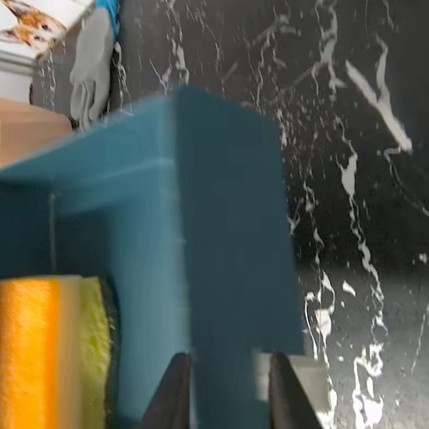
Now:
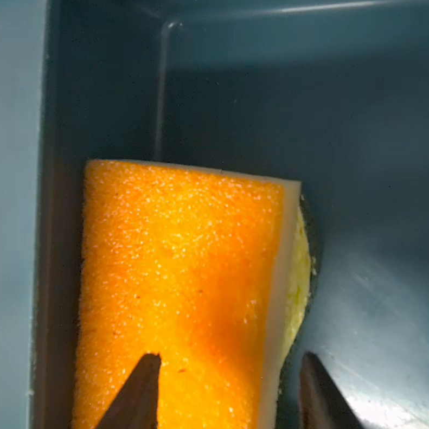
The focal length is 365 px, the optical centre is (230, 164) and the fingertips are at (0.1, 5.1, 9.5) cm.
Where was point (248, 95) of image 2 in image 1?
[94, 223]
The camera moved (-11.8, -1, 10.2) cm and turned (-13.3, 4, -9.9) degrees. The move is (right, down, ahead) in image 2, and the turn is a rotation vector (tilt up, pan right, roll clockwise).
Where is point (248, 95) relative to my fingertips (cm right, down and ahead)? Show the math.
In image 1: (94, 223)
Lens distortion: small
Corrected for the turn = (94, 223) rotated by (13.3, -4, 9.9) degrees = (64, 111)
Disparity in x = 64 - 248 = -184 px
Pixels from centre = 64 - 230 = -166 px
Depth = (focal length * move right - pixels from centre * move ahead) / disparity = (365 * (-11.8) - (-166) * 10.2) / (-184) = (-4307 - (-1693.2)) / (-184) = -2613.8 / (-184) = 14.2 cm
Right of the camera: about 0.7 cm
Down from the camera: about -2.5 cm
Offset = (right, down, depth) - fingertips = (0.7, -2.5, 14.2) - (0.1, 5.1, 9.5) = (0.6, -7.6, 4.7) cm
Would closing now pinch that exact spot? no
